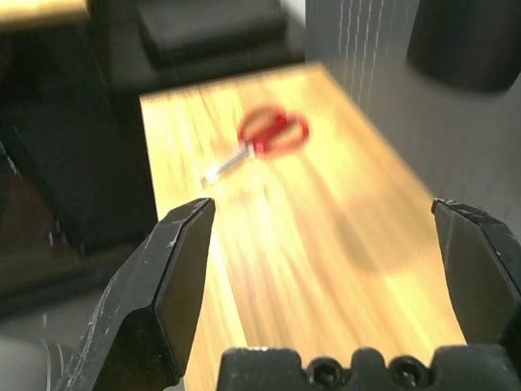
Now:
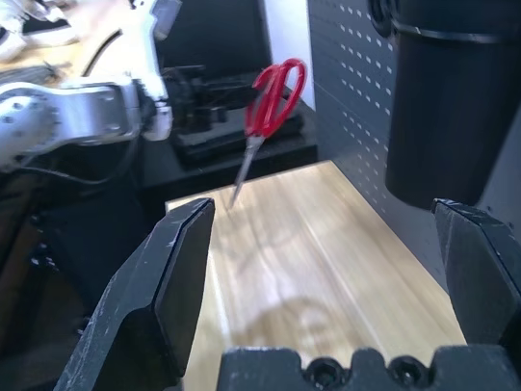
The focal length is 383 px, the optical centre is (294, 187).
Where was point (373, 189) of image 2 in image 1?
[366, 92]
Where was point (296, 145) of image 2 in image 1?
[280, 50]
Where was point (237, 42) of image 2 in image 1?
out of view
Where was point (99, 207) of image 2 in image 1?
[62, 105]
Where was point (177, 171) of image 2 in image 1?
[148, 69]
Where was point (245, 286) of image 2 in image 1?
[230, 186]
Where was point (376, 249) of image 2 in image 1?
[366, 154]
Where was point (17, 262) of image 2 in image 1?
out of view
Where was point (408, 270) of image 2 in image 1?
[399, 175]
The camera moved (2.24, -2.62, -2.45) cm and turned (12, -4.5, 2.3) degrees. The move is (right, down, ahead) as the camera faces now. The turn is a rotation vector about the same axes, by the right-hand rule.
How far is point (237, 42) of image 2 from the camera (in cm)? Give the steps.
Match in image 1: out of view, so can't triangulate
Depth by eye ≈ 146.0 cm
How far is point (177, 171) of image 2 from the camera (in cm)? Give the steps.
Match in image 1: (148, 69)
Lens distortion: small
Corrected for the turn = (148, 69) rotated by (-12, 4.5, -2.3) degrees = (184, 159)
Shift in y = 159 − 171 = -12 px
Pixels from centre = 159 − 187 = -28 px
Depth = (focal length × move down − pixels from centre × move ahead) / shift = (383 × (-2.62) − (-28) × (-2.45)) / (-12) = (-1003.46 − 68.6) / (-12) = -1072.06 / (-12) = 89.3 cm
